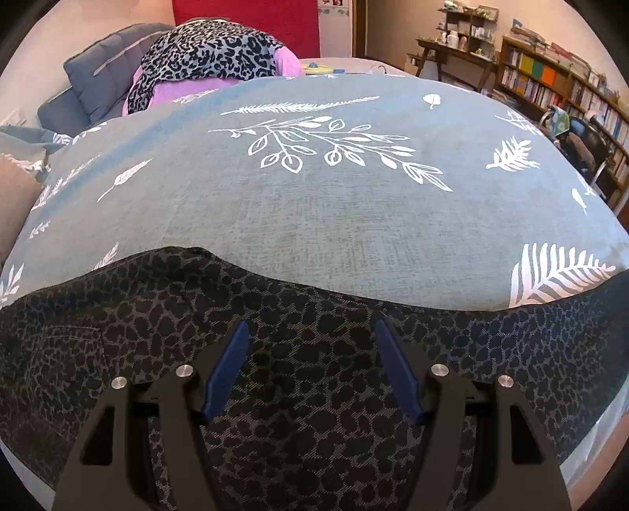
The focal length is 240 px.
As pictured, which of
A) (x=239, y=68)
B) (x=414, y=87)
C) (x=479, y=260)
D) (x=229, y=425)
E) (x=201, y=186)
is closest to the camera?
(x=229, y=425)

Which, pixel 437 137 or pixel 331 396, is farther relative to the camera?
pixel 437 137

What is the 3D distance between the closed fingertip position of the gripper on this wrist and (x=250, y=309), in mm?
39

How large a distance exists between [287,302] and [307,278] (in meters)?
0.039

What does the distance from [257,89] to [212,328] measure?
0.506m

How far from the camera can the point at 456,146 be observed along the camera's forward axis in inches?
12.39

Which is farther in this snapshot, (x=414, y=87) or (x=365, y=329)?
(x=414, y=87)

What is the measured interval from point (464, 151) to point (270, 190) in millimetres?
312

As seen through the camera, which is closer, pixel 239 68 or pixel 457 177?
pixel 457 177

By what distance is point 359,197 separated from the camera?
234 mm

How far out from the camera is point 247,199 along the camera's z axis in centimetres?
23.3

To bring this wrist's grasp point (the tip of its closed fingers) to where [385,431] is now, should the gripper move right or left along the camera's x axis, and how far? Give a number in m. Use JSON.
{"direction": "right", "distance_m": 0.040}

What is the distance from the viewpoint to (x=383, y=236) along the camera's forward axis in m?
0.202

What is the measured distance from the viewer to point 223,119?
36.5 centimetres

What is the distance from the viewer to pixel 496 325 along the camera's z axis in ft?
0.438

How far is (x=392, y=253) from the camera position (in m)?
0.191

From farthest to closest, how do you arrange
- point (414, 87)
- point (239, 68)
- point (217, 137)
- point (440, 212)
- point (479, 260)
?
point (239, 68)
point (414, 87)
point (217, 137)
point (440, 212)
point (479, 260)

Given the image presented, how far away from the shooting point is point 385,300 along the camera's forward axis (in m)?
0.158

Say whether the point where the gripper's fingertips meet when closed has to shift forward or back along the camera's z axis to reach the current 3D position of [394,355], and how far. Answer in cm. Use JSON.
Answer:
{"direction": "back", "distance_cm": 4.1}

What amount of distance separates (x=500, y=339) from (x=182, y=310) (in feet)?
0.731

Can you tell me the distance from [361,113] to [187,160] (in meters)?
0.300

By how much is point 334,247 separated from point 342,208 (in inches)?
1.93

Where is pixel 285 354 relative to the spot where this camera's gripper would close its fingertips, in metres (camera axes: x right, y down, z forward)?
(-0.015, 0.020, 0.001)

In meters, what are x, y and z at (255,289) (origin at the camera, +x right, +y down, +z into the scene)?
(-0.034, 0.018, 0.143)

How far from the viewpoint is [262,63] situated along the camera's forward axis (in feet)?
2.124

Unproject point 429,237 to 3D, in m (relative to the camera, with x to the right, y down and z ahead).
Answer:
(0.107, -0.020, 0.201)

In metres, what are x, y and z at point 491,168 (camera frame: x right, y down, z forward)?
(0.281, -0.144, 0.284)
